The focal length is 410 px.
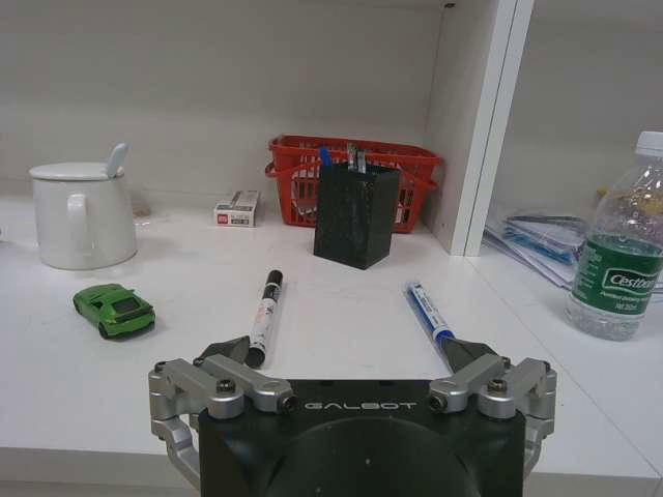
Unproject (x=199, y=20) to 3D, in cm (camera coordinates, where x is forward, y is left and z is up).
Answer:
(63.1, 20.1, 36.6)

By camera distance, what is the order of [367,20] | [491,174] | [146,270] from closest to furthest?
1. [146,270]
2. [491,174]
3. [367,20]

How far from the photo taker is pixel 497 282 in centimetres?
45.7

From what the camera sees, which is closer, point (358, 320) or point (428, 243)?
point (358, 320)

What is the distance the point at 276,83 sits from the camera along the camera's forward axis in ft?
2.188

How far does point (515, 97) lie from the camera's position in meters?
0.682

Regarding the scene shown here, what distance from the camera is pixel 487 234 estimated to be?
0.593 metres

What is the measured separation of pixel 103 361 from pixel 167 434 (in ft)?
0.467

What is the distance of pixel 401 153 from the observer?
0.695 meters

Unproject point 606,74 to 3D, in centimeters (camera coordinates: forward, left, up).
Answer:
(67.1, -46.6, 29.9)

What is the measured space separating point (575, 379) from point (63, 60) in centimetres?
81.4

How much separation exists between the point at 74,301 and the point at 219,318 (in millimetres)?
116

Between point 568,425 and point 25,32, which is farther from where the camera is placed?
point 25,32

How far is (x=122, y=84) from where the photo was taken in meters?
0.664

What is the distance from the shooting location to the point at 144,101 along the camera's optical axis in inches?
26.55

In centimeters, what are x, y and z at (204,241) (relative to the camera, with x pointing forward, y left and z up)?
(50.7, 15.4, 1.4)

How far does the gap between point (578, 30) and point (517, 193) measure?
27.2 centimetres

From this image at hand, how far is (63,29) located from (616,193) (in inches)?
30.87

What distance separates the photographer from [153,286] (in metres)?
0.384

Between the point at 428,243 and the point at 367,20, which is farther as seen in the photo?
the point at 367,20

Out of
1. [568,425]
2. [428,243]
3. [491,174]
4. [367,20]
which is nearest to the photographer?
[568,425]

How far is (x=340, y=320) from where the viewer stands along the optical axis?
1.154 ft

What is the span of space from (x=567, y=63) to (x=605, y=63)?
6.4 centimetres
